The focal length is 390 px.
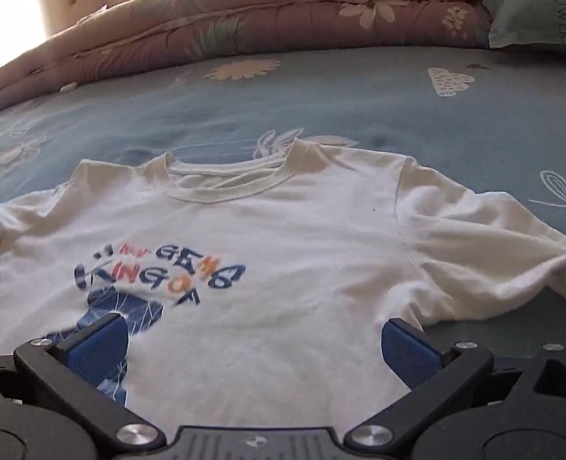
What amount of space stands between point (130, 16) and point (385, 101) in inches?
30.16

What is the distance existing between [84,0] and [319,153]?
2.726 m

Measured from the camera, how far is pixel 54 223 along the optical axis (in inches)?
14.40

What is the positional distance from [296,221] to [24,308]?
0.768ft

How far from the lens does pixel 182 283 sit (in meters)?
0.272

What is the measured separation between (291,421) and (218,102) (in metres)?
0.515

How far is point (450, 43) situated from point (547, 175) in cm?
51.9

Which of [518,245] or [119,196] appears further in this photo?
[119,196]

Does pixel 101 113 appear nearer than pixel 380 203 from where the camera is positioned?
No

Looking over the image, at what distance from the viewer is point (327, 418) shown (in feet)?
0.576

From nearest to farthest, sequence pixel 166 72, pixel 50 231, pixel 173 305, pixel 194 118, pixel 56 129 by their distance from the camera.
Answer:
pixel 173 305 < pixel 50 231 < pixel 194 118 < pixel 56 129 < pixel 166 72

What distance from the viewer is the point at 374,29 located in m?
0.738

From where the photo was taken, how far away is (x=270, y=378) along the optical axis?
199 millimetres

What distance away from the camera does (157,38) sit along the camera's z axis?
891mm

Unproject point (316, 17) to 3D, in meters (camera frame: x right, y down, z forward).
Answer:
(0.079, -0.456, 0.769)

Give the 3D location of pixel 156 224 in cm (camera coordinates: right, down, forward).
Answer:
(-11.2, -0.5, 33.9)

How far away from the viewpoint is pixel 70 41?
3.199 ft

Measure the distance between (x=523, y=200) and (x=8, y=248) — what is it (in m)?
0.484

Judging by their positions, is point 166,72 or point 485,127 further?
point 166,72

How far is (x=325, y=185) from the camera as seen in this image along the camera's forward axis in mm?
341

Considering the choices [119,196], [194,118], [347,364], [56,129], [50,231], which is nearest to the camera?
[347,364]

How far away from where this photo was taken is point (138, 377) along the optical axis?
0.209 metres

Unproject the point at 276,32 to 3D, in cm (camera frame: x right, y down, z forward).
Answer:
(-0.9, -43.5, 80.0)
